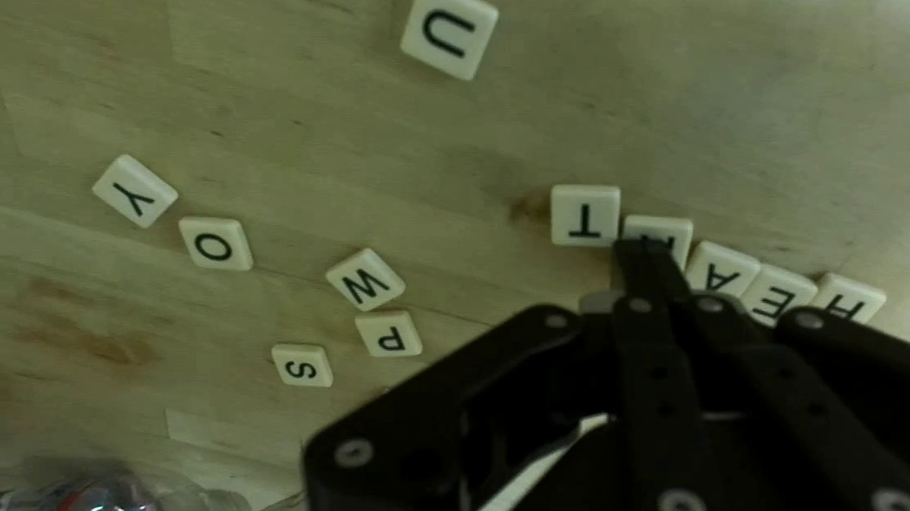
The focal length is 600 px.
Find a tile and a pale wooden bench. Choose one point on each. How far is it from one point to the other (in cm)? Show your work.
Tile: at (722, 267), depth ~ 17.2 cm
Pale wooden bench: at (269, 94), depth ~ 16.0 cm
Gap across the image ~ 13.3 cm
Depth gap = 17.2 - 16.0 = 1.2 cm
Total distance = sqrt(gap across the image**2 + depth gap**2) = sqrt(13.3**2 + 1.2**2) = 13.4 cm
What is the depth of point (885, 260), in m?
0.17
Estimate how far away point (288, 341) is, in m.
0.22
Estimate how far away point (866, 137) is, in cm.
14.8
